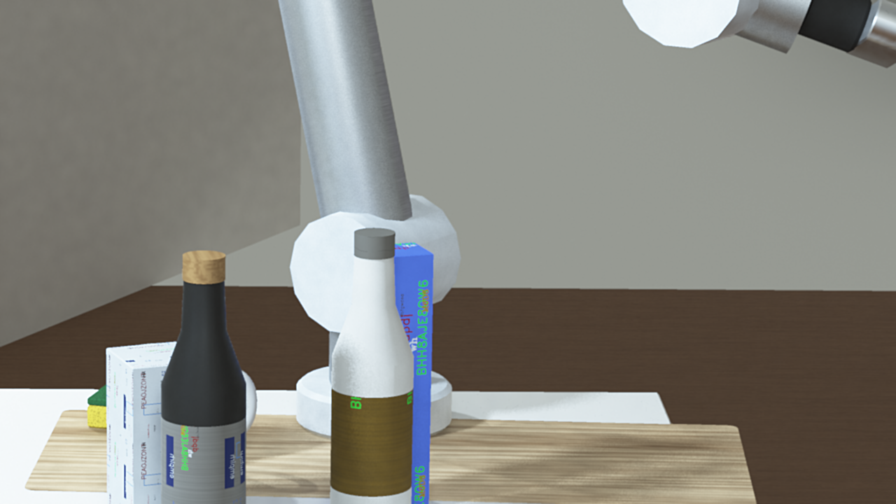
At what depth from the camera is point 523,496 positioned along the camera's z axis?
2436 millimetres

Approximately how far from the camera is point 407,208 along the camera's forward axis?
2578 millimetres

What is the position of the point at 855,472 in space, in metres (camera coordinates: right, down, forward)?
(0.744, 0.402, 5.766)

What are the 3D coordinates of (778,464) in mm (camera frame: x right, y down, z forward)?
(607, 391, 5804)

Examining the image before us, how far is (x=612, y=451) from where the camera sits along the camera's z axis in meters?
2.558

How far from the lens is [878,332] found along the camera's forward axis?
266.45 inches

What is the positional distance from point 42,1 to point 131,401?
4.313 meters

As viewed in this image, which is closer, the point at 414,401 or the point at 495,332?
the point at 414,401

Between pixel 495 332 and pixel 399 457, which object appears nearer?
pixel 399 457

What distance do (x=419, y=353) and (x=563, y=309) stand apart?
454.7 cm

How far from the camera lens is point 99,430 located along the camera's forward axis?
259.0 cm

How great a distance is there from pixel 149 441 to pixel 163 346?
8.1 cm

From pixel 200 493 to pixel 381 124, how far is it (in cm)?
45.8

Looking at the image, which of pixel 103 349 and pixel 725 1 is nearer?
pixel 725 1

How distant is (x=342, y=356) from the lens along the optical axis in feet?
7.505

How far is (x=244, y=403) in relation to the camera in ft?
7.288

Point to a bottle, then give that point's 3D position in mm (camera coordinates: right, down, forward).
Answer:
[372,385], at (-54, 96, 2280)

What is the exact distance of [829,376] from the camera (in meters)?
6.409
